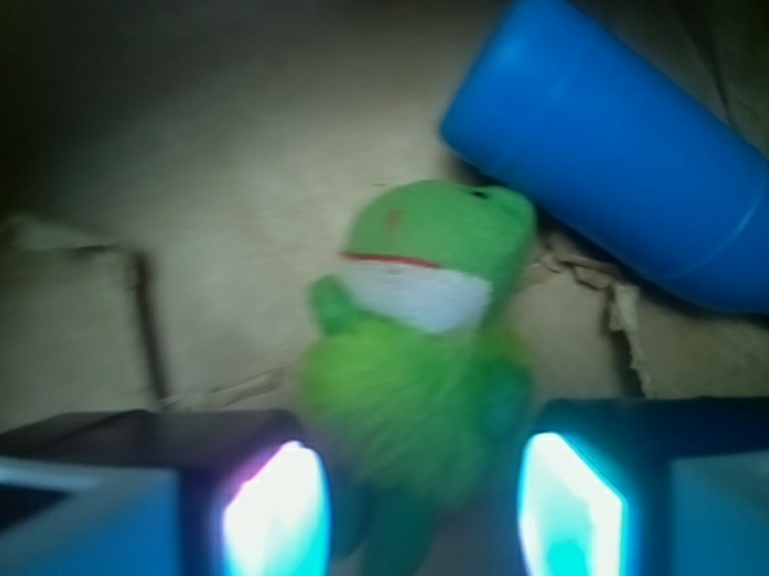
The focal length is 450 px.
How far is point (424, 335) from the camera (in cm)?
8.1
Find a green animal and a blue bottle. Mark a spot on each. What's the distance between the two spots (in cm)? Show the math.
Green animal: pixel (416, 382), depth ≈ 7.9 cm
Blue bottle: pixel (560, 113), depth ≈ 7.3 cm
Gap across the image ≈ 5.2 cm
Depth gap = 7.9 − 7.3 = 0.6 cm
Straight-line distance = √(gap across the image² + depth gap²) = √(5.2² + 0.6²) = 5.2 cm
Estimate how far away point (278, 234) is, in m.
0.105
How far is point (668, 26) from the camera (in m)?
0.103
